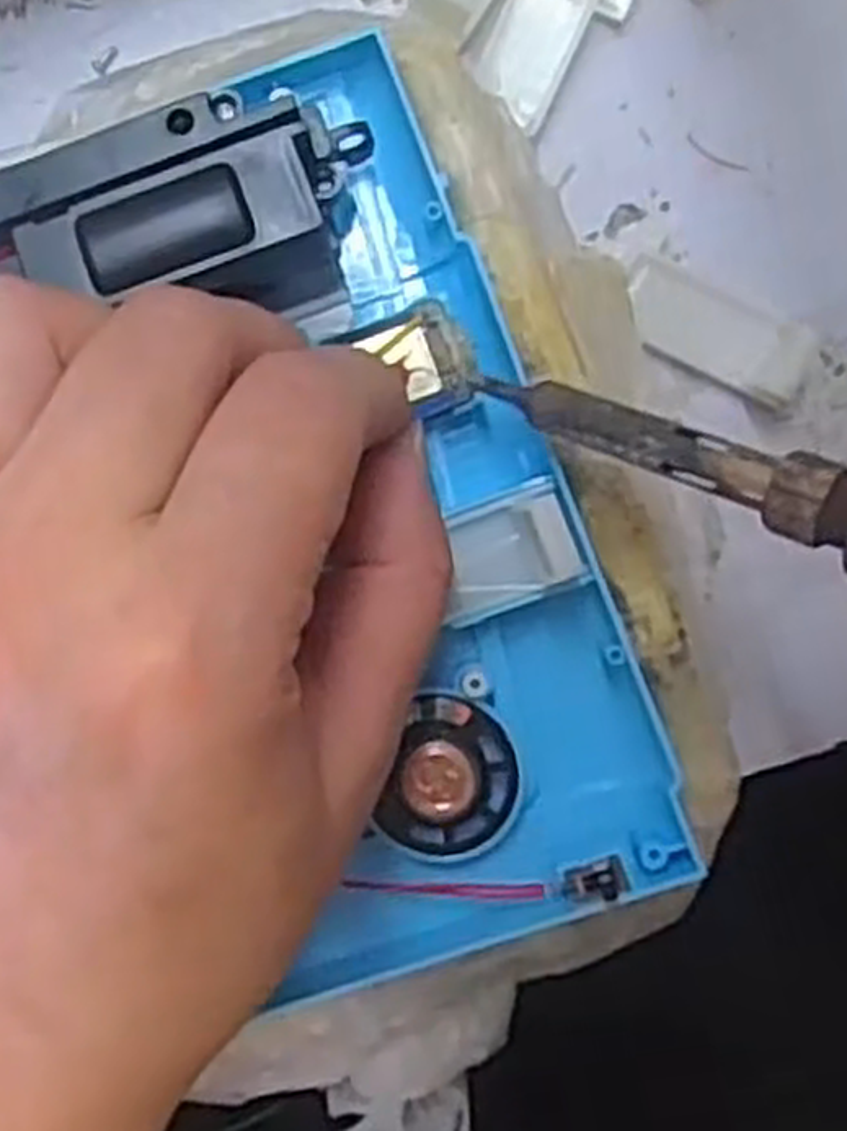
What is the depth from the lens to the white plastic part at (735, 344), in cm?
26.5
